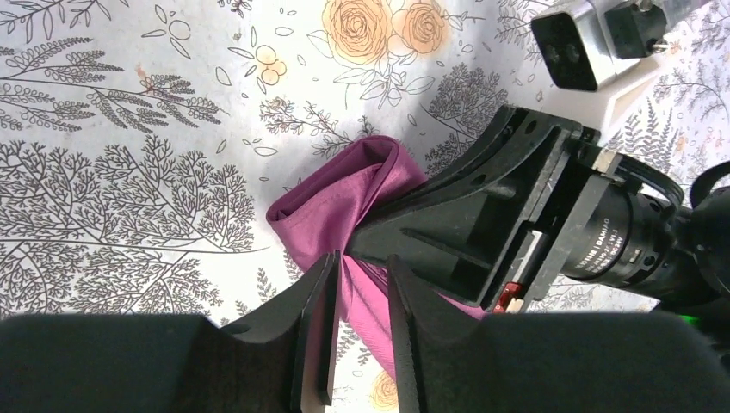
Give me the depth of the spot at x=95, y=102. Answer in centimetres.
14.9 cm.
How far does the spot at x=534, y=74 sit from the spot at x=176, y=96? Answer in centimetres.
22.3 cm.
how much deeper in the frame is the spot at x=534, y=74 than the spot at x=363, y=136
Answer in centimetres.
4.6 cm.
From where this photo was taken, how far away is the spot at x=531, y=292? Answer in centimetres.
17.8 cm.
